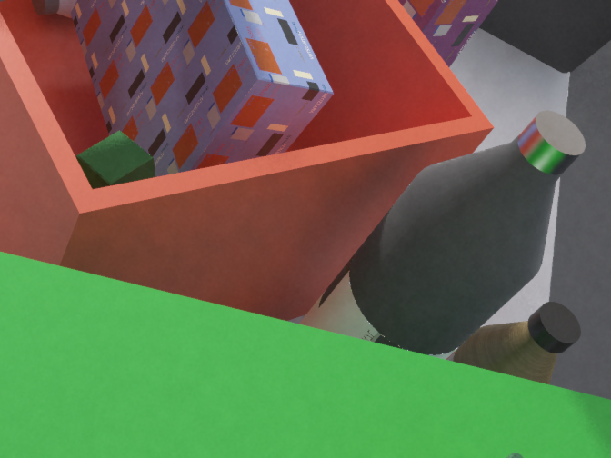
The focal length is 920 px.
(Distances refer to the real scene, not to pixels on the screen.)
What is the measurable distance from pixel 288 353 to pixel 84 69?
0.478 m

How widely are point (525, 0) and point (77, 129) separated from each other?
555 millimetres

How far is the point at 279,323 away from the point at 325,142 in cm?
34.5

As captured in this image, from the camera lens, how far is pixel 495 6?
1.071 meters

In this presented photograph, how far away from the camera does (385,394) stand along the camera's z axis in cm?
40.7

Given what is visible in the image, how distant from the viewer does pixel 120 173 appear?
0.573 meters

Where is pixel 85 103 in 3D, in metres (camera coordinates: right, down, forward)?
(-0.186, -0.106, 0.772)

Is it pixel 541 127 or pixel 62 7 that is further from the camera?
pixel 62 7

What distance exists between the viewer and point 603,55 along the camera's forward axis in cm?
261.2

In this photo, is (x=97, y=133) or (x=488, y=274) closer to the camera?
(x=488, y=274)

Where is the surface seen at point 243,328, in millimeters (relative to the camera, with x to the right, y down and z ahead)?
(-27, 43, 396)

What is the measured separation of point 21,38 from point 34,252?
0.362 meters

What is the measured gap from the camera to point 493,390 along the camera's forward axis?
43.5cm

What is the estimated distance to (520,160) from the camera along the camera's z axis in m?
0.475

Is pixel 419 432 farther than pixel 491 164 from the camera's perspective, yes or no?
No

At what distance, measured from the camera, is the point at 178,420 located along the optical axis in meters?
0.357

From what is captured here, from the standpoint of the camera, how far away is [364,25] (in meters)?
0.670

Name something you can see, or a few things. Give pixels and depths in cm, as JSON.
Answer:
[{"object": "box", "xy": [201, 76], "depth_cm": 59.1}, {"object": "bottle", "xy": [453, 245], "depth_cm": 49.4}]
